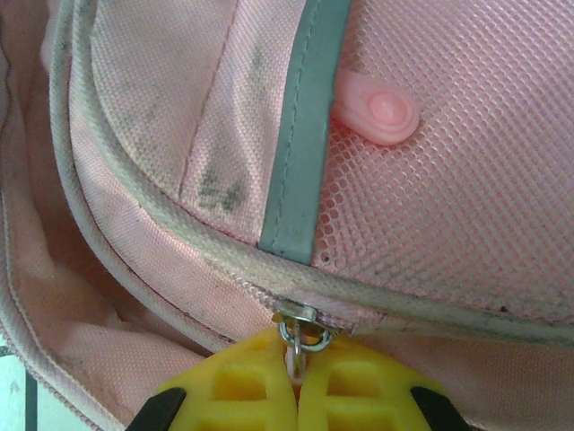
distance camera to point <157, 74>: 8.1cm.
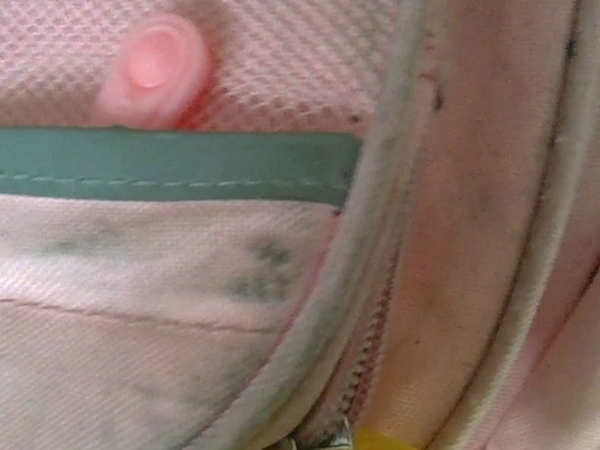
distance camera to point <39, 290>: 8.5cm.
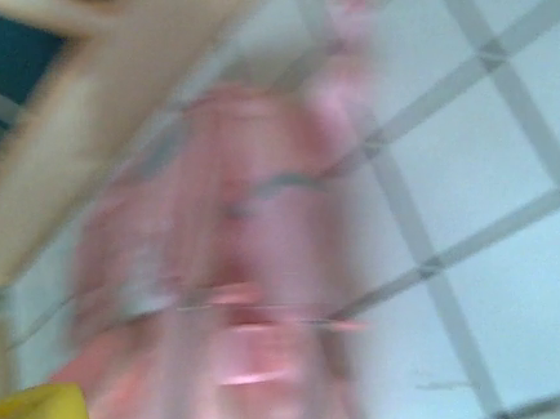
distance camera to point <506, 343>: 28.9cm.
